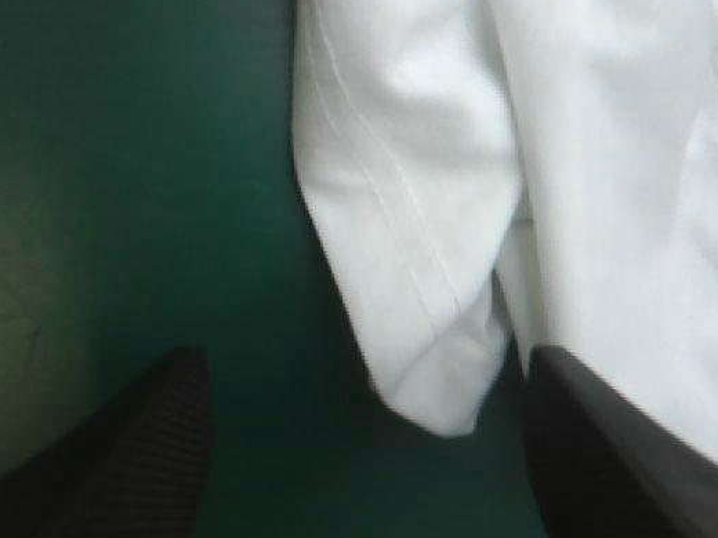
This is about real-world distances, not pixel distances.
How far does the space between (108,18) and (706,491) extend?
0.448ft

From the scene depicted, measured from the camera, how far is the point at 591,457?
0.302 feet

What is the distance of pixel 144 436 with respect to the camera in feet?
0.30

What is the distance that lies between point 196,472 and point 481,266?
2.94 inches

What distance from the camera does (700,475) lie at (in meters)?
0.08

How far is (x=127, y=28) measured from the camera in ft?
0.47

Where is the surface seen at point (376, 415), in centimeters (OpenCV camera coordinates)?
(0.4, 3.6, 17.0)

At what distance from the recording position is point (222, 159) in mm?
151

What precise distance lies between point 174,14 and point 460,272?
0.275 feet

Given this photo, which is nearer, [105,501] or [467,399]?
[105,501]

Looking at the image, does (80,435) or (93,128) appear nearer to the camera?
(80,435)

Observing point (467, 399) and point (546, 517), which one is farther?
point (467, 399)

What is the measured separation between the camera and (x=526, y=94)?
15.1 cm

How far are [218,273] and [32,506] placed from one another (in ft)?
0.28

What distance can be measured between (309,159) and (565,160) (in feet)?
0.19

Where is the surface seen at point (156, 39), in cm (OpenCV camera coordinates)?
(-4.4, -5.0, 14.5)

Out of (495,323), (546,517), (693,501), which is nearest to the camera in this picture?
(693,501)

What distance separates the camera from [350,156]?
5.84 inches

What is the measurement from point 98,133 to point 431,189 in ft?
0.24

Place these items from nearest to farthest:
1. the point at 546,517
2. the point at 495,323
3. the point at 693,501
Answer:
the point at 693,501, the point at 546,517, the point at 495,323

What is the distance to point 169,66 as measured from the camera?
0.480ft

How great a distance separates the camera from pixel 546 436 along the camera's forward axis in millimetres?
110

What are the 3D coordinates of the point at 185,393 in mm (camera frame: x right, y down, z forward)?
(-26, 19, 105)
